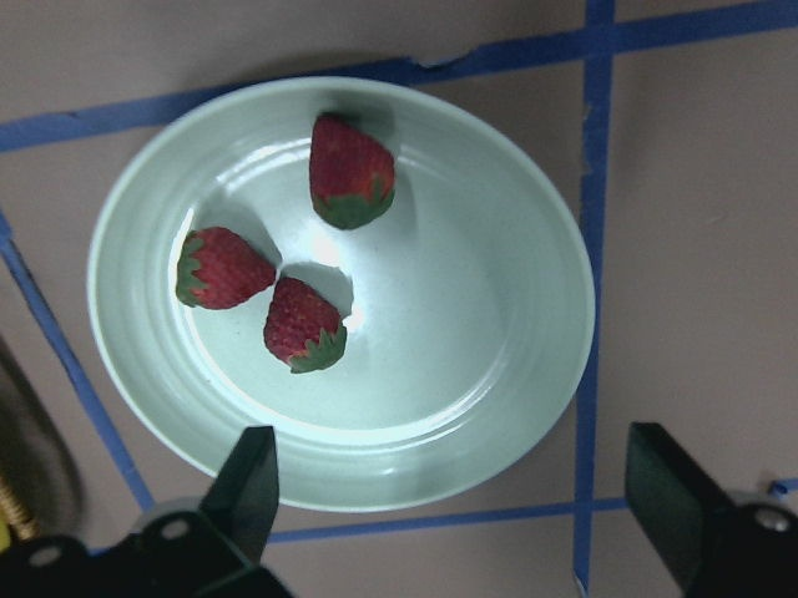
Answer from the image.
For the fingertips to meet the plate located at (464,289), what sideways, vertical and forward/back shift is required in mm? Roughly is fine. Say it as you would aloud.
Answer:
right by nine millimetres; up by twenty-five millimetres; forward by eighty-five millimetres
